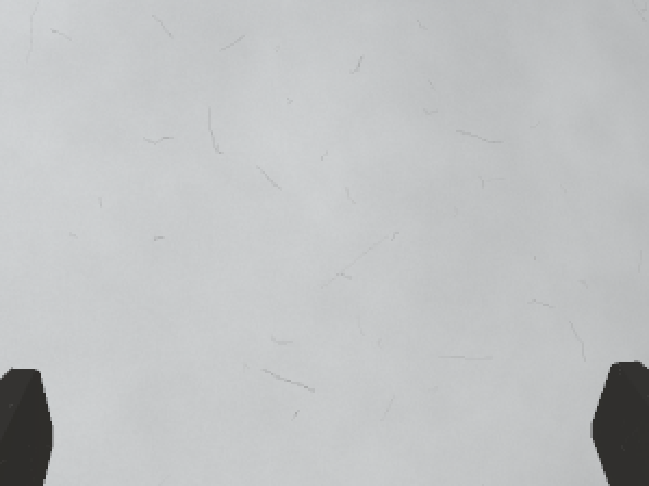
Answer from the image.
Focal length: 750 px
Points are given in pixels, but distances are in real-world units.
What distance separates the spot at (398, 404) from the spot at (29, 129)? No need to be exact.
approximately 123 mm

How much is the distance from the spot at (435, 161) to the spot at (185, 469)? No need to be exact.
approximately 110 mm

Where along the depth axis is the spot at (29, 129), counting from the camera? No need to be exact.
approximately 184 mm

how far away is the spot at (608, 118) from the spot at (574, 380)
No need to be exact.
approximately 88 mm

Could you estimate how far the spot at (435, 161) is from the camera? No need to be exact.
approximately 216 mm

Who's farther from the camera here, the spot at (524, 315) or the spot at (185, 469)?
the spot at (524, 315)

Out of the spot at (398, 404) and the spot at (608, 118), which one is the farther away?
the spot at (608, 118)

